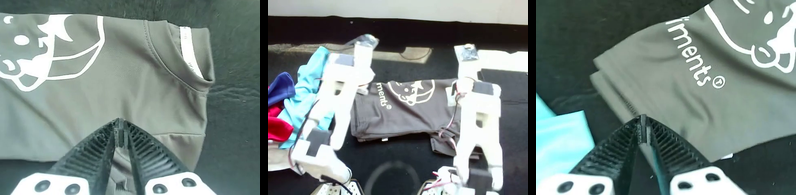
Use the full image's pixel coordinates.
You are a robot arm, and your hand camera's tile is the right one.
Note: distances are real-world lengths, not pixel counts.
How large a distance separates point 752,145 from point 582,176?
0.184 metres

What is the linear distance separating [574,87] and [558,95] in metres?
0.018

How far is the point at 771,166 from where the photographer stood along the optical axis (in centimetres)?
21.9

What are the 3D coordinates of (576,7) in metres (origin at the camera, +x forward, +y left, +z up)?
(0.157, 0.077, 0.077)

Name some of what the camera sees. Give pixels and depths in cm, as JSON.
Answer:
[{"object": "black table", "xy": [572, 49], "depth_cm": 16.8}, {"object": "turquoise shirt", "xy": [560, 138], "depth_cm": 17.1}, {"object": "white lettering", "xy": [696, 61], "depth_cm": 17.1}, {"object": "grey shirt", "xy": [698, 110], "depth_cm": 17.5}]

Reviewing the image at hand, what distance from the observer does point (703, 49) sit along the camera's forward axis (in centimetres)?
16.7

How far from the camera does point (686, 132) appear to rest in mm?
175

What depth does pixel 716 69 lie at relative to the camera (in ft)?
0.568

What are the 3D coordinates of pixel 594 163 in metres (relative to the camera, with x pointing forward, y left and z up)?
(0.080, 0.031, -0.029)

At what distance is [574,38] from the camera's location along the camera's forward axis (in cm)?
16.5

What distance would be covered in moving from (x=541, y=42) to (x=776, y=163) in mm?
279

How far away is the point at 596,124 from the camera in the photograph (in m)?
0.193

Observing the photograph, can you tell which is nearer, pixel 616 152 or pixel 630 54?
pixel 616 152

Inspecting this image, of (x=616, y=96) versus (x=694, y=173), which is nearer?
(x=694, y=173)

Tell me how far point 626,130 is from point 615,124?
0.305 feet

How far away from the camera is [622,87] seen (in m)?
0.163

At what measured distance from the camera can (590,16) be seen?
159mm
